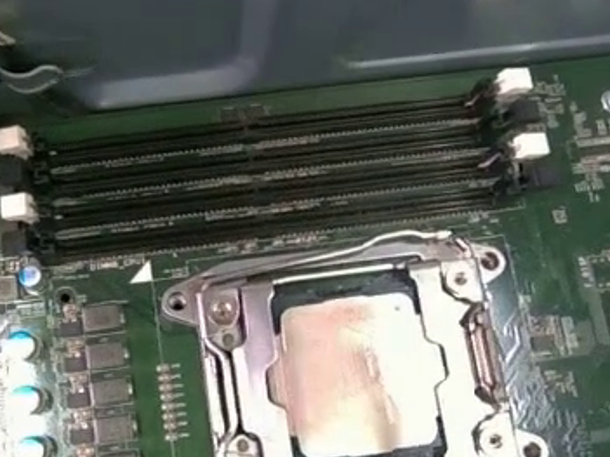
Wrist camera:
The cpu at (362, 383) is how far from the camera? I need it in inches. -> 7.5 inches
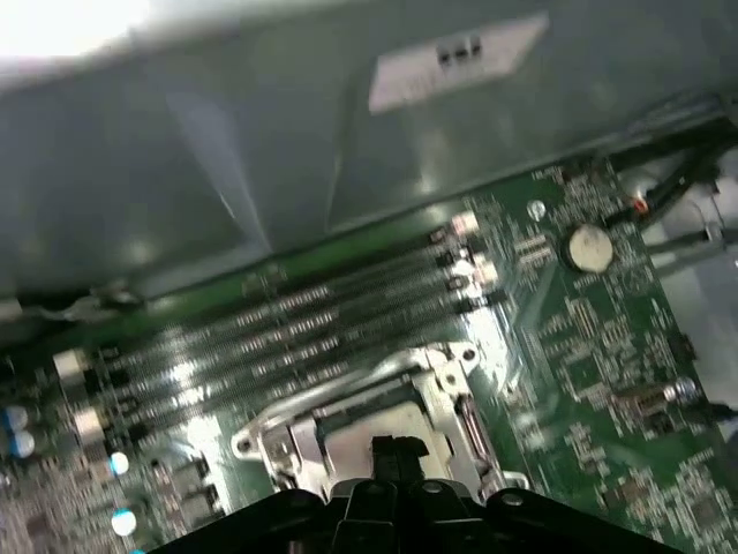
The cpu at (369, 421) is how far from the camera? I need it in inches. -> 6.7 inches
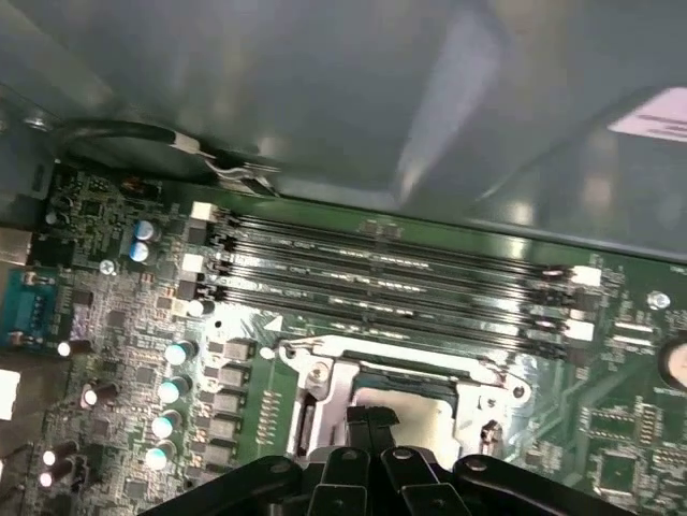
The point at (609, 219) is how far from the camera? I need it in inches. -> 5.4 inches
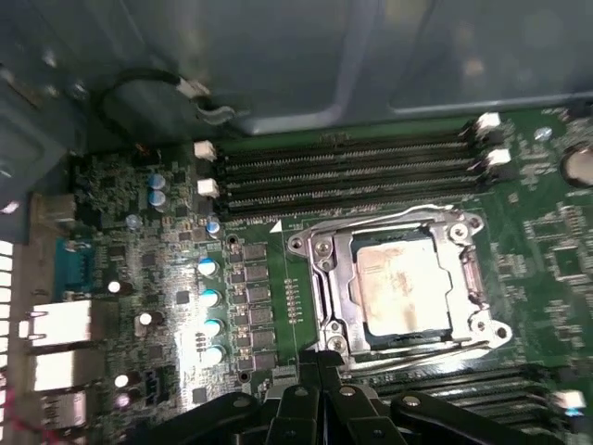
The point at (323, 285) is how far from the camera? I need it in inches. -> 7.1 inches
